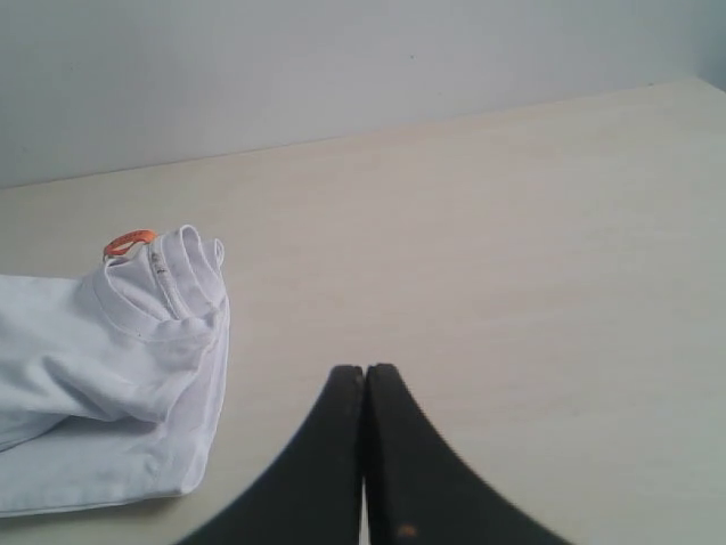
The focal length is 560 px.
Question: Work out whether the spot at pixel 447,316 or the spot at pixel 434,141 is the more distant one.
Answer: the spot at pixel 434,141

Question: Which is the closer of the two, the spot at pixel 522,252 or the spot at pixel 573,104?
Answer: the spot at pixel 522,252

Question: How far is the spot at pixel 652,518 from me, looking through this camera (cm)?
Answer: roughly 26.6cm

Question: Camera distance of the spot at pixel 704,70 (cm)?
Answer: roughly 65.0cm

Question: I'd like to know the distance between the spot at pixel 447,316 and the spot at pixel 434,141. Report lengths in cm.
Answer: roughly 28.8cm

Question: How far is the spot at pixel 188,388 from where the picture was taken (cm)?
Answer: roughly 35.5cm

Question: Roughly how far is the spot at pixel 573,104 from the spot at pixel 188,388 in the actual scene (cm)?
Answer: roughly 53.0cm

